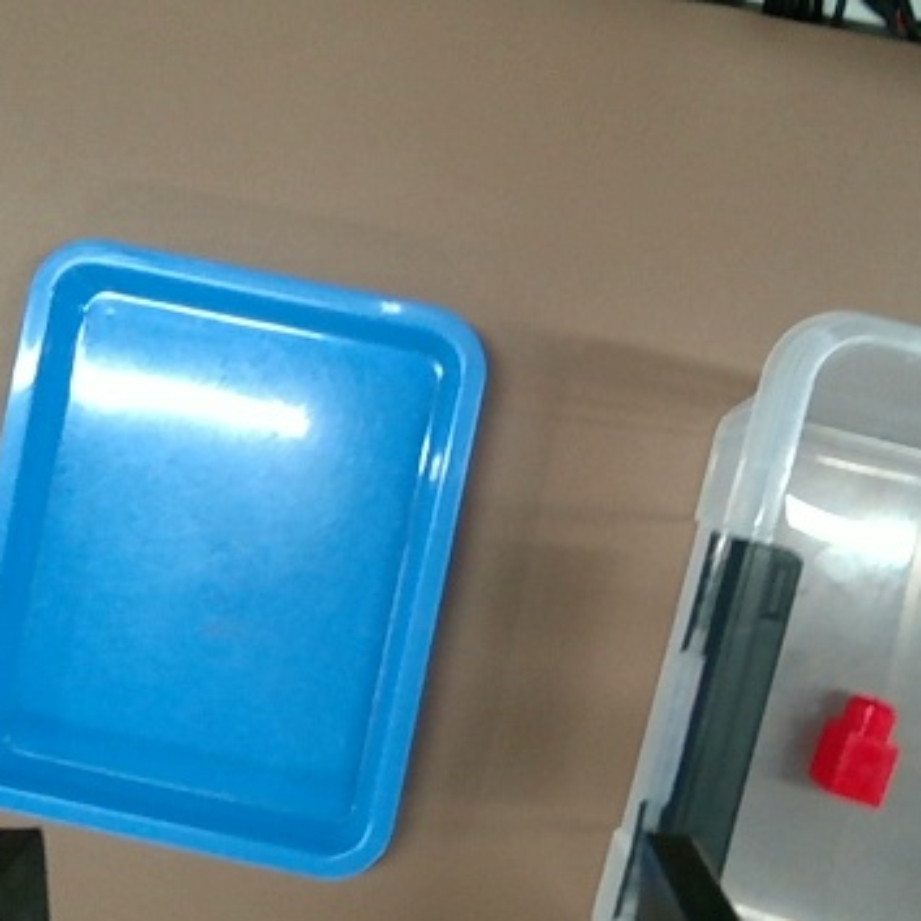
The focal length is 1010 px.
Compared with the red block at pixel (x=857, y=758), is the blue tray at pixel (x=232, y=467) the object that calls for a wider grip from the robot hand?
yes
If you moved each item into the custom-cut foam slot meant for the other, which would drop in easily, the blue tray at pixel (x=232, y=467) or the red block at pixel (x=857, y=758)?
the red block
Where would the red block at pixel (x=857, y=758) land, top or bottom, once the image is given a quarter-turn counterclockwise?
top
